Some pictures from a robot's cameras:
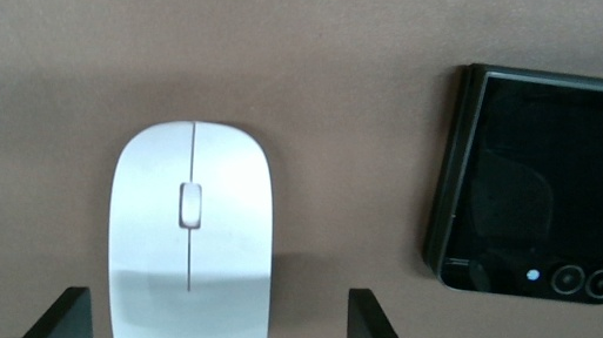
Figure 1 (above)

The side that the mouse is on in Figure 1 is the left.
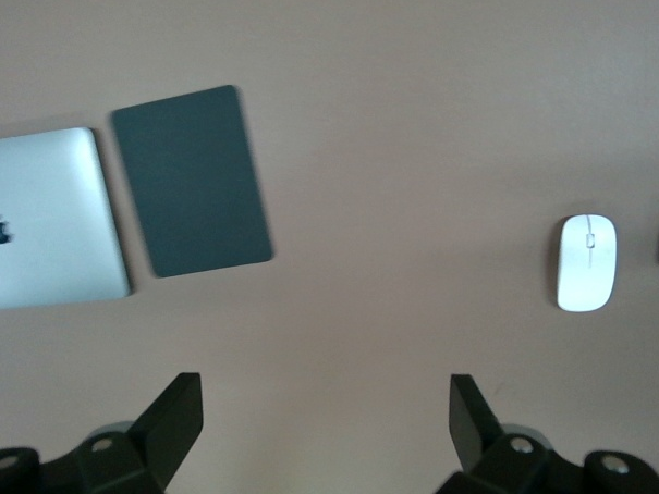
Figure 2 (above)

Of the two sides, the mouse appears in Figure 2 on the right.
